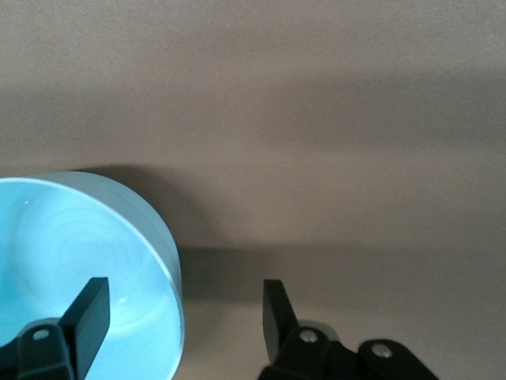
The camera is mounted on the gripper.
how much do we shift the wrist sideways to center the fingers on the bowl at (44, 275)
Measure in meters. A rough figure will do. Left 0.08 m.
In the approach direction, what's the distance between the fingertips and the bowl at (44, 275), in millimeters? 37 mm.
